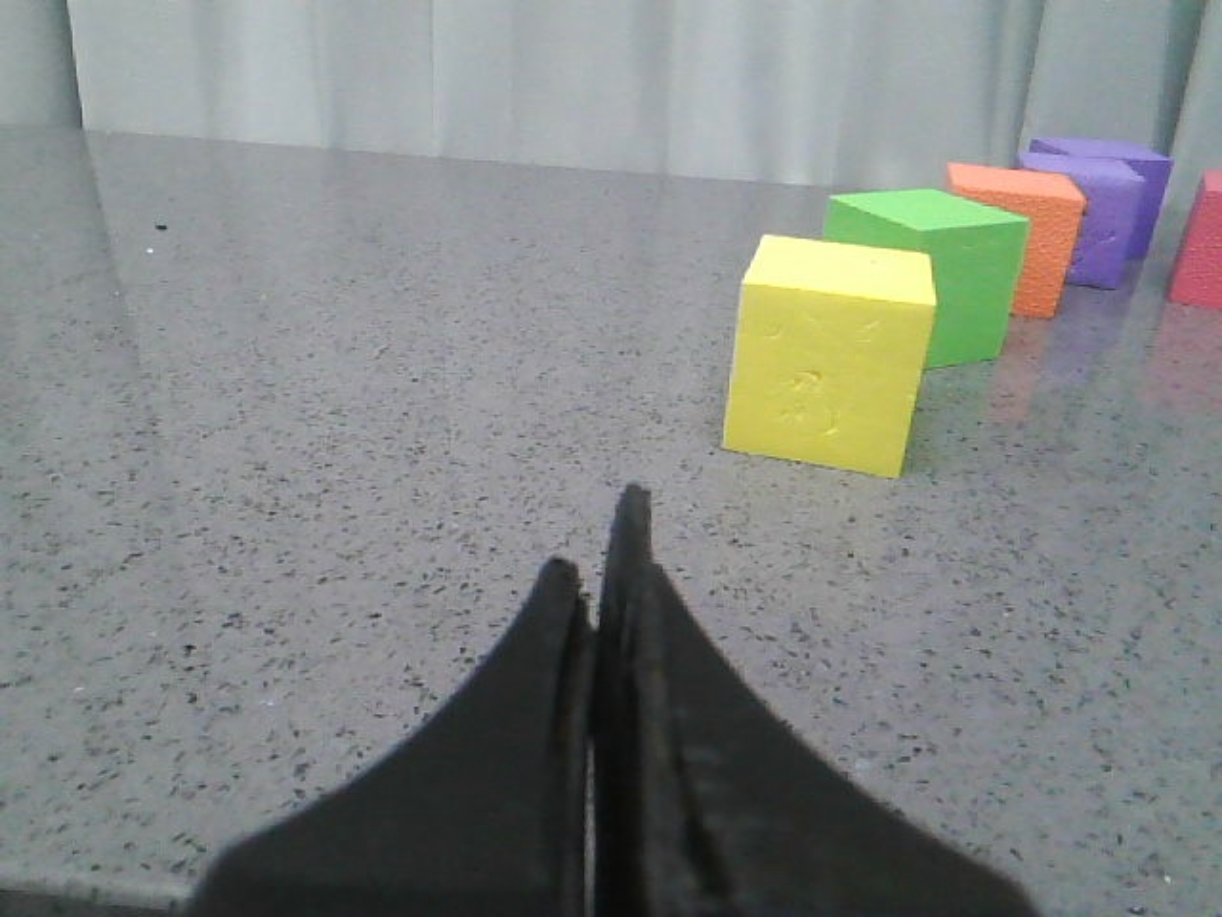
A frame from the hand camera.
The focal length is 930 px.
Is the orange cube located at <1045, 199> to the right of the yellow cube located at <833, 316> or to the left of it, in the image?
1) left
2) right
=> 2)
With the orange cube located at <1045, 199> as the destination, does the yellow cube located at <833, 316> travel closer to the camera or farther from the camera?
1) farther
2) closer
=> 1)
Would a 9.9 cm gap between the fingers be wide enough for the yellow cube located at <833, 316>?
1) No
2) Yes
=> 2)
